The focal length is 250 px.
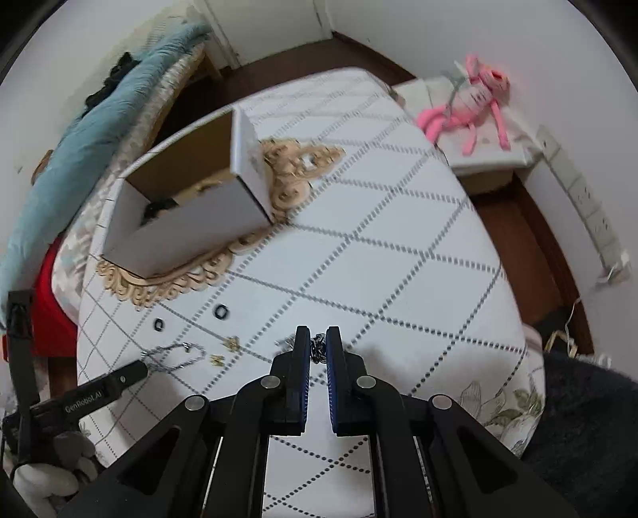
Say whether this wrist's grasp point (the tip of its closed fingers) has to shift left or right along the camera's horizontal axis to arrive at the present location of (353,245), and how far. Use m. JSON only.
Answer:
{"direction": "right", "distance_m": 0.028}

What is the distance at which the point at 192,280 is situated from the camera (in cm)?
22.0

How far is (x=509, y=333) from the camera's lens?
138 mm

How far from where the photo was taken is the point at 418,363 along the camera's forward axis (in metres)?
0.15

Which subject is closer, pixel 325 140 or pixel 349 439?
pixel 349 439

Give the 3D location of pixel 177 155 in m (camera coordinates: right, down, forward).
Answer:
(-0.163, -0.135, 0.230)

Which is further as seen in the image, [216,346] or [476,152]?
[476,152]

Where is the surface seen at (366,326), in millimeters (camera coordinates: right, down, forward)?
(35, 39, 170)

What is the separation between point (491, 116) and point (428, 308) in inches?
27.81

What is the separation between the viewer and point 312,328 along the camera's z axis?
0.586 ft

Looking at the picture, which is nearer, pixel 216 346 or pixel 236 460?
pixel 236 460

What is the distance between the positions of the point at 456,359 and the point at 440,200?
0.434 ft

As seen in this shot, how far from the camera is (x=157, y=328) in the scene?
0.687 feet

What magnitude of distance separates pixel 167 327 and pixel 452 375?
254 millimetres

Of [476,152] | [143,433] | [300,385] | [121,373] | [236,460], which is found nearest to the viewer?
[236,460]

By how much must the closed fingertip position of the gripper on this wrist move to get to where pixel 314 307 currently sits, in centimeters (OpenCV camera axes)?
(-0.3, -0.9, 5.5)

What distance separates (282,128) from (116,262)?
0.25m

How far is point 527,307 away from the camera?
49.1 cm

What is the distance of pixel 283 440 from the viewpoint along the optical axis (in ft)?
0.50

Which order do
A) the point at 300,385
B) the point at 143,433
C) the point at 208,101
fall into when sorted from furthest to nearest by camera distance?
the point at 208,101, the point at 143,433, the point at 300,385

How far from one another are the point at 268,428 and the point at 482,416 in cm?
15.8

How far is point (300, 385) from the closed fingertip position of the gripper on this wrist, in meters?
0.06

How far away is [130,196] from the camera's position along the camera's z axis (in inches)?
9.18

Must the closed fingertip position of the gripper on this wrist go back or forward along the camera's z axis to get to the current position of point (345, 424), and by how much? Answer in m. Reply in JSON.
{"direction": "back", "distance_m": 0.068}

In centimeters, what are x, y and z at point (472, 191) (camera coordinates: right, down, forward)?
(42.6, -21.7, 54.9)

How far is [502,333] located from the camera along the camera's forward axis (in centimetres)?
14.0

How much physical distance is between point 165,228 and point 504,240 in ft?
2.59
